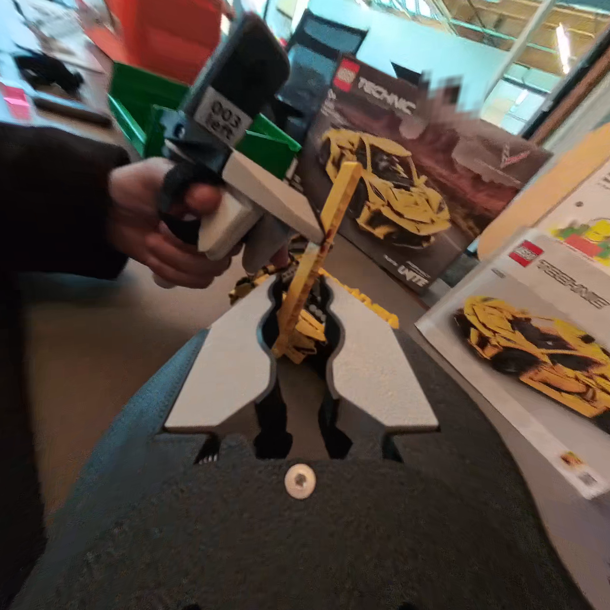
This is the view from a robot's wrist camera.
the point at [498, 231] z-depth (millimeters): 372
the point at [551, 68] z-depth (millimeters): 3191
the point at [522, 69] z-depth (millimeters): 3296
the point at [25, 535] z-depth (millimeters): 122
